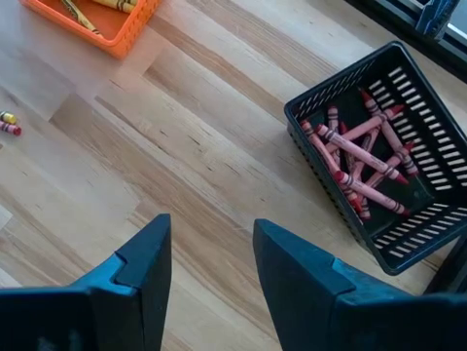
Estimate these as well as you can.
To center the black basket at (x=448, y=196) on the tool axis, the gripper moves 218 millimetres right and 59 millimetres down.
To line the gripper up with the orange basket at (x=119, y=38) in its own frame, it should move 70 millimetres left and 71 millimetres up.
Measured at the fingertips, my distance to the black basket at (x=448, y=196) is 276 millimetres.
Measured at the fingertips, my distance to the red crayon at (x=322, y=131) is 205 millimetres.
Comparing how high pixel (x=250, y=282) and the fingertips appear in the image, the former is lower.
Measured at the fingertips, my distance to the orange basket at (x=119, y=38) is 211 millimetres.
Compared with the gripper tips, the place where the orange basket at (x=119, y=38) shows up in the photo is higher.
